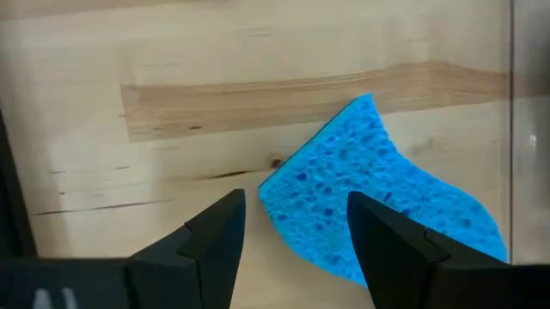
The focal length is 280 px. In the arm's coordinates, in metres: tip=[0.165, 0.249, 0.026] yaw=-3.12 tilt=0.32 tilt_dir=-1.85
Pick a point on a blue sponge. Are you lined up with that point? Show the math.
Blue sponge: at (350, 160)
Going straight down, the gripper lands at: (298, 200)
Error right in the picture ≈ 0.022 m
Error up in the picture ≈ 0.018 m
Picture right, in the arm's axes = (cos(yaw), sin(yaw)) = (cos(-3.12), sin(-3.12)) = (-1.000, -0.022)
Picture up, in the arm's axes = (-sin(yaw), cos(yaw)) = (0.022, -1.000)
Move = error right * picture right + error up * picture up = 0.022 * (-1.000, -0.022) + 0.018 * (0.022, -1.000) = (-0.022, -0.018) m
New position = tip + move = (0.165, 0.249) + (-0.022, -0.018) = (0.143, 0.231) m
Length of the move = sqrt((-0.022)^2 + (-0.018)^2) = 0.028 m
Lined up (within 0.02 m)? 0.028 >= 0.02, so no
